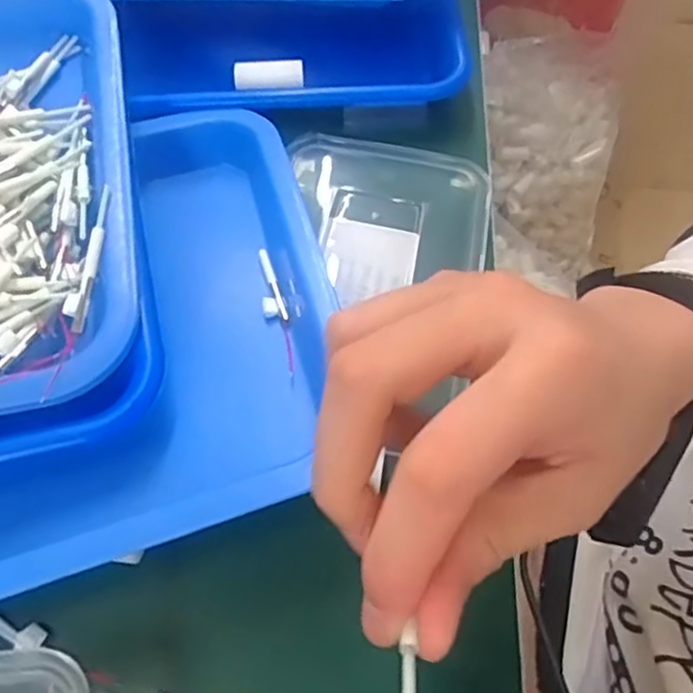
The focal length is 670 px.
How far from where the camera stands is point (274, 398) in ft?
0.98

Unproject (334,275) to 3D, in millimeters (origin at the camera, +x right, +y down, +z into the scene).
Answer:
(-5, -39, 339)

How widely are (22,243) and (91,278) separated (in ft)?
0.12

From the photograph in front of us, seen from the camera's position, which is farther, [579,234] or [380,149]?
[579,234]

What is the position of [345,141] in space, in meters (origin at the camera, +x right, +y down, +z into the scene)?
(0.000, -0.122, 0.376)

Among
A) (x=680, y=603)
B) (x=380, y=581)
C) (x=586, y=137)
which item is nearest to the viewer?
(x=380, y=581)

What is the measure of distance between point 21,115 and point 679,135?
1.61 metres

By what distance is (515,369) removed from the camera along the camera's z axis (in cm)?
15.1

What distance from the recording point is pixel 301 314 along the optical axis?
31.0cm

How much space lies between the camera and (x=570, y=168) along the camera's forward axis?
97.4 cm

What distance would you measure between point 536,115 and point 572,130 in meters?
0.07

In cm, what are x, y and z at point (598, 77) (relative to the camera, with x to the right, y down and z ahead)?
(39.9, -42.9, 98.7)

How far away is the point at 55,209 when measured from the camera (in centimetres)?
28.9

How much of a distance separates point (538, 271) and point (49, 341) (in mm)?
636

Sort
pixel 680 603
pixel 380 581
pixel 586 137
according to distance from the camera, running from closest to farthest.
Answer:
pixel 380 581 → pixel 680 603 → pixel 586 137

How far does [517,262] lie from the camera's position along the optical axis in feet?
2.61

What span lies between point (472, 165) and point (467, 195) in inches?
0.82

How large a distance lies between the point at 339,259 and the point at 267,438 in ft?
0.34

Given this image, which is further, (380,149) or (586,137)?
(586,137)

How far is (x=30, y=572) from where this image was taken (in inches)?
9.57

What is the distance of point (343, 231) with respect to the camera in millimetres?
348

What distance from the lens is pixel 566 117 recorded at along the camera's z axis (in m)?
0.97
